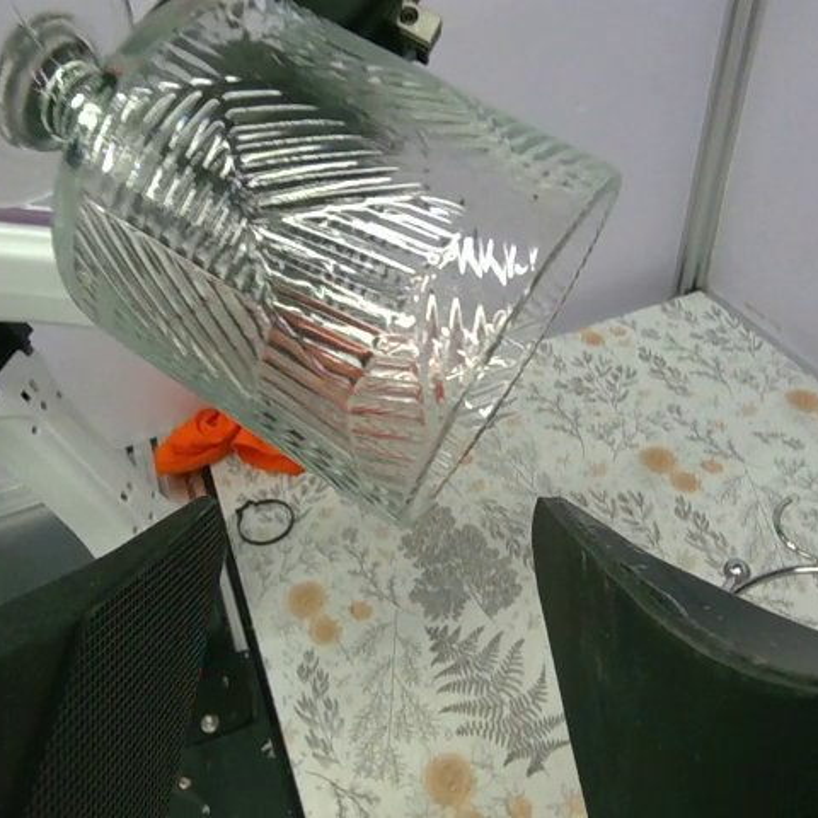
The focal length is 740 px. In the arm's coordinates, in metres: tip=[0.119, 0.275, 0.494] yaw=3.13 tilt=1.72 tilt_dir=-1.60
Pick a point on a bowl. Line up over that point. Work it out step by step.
Bowl: pixel (316, 256)
Going straight down, the gripper lands at: (378, 508)
Offset right in the picture: about -0.001 m
Offset up in the picture: about -0.010 m (as if seen from straight overhead; perspective puts the point's pixel above the landing spot)
Picture right, in the arm's axes = (cos(yaw), sin(yaw)) = (cos(3.13), sin(3.13)) = (-1.000, 0.012)
Picture up, in the arm's axes = (-sin(yaw), cos(yaw)) = (-0.012, -1.000)
Move = offset right * picture right + offset up * picture up = -0.001 * (-1.000, 0.012) + (-0.010) * (-0.012, -1.000) = (0.001, 0.010) m
New position = tip + move = (0.119, 0.275) + (0.001, 0.010) = (0.120, 0.285) m
Distance to move = sqrt(0.001^2 + 0.010^2) = 0.010 m
Lined up before moving (within 0.02 m)? 0.010 < 0.02, so yes
